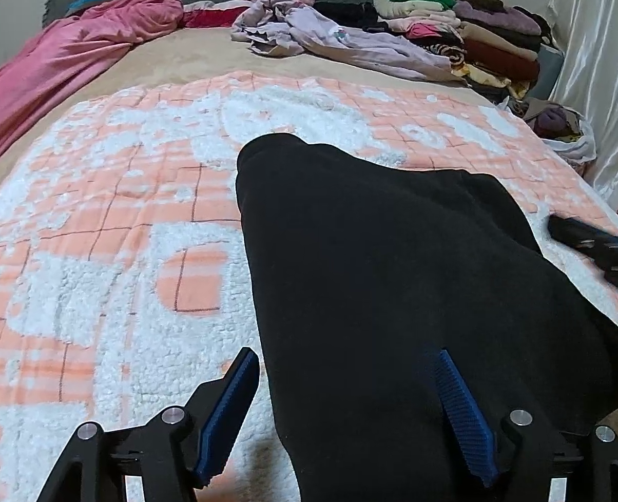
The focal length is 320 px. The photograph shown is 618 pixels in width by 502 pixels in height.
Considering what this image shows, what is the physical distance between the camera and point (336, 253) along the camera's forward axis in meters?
0.146

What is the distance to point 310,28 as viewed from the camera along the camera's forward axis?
706 millimetres

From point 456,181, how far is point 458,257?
0.086 m

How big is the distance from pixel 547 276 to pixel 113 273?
27.9 cm

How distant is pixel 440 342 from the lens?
0.120 m

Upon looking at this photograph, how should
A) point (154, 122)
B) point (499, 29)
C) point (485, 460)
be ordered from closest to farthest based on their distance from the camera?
point (485, 460), point (154, 122), point (499, 29)

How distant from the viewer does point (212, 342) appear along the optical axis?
0.163 metres

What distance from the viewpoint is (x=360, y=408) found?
97 millimetres

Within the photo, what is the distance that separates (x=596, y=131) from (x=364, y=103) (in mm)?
1558

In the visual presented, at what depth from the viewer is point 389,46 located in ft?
2.245

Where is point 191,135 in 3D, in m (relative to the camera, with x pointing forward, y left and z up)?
(0.322, 0.134, 0.130)

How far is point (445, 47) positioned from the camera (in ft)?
3.912

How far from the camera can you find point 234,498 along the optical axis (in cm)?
10.6

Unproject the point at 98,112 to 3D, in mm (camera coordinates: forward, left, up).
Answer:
(388, 342, 225)

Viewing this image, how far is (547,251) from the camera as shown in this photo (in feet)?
0.816

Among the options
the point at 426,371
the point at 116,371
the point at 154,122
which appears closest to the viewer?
the point at 426,371

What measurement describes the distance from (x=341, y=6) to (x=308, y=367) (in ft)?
6.091

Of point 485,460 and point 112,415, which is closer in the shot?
point 485,460

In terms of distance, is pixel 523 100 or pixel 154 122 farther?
pixel 523 100

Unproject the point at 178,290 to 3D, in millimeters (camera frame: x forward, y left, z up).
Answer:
(183, 81, -23)

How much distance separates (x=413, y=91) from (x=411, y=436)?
63.1 centimetres

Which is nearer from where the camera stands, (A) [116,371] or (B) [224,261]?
(A) [116,371]

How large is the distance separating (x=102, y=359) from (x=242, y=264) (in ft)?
0.356
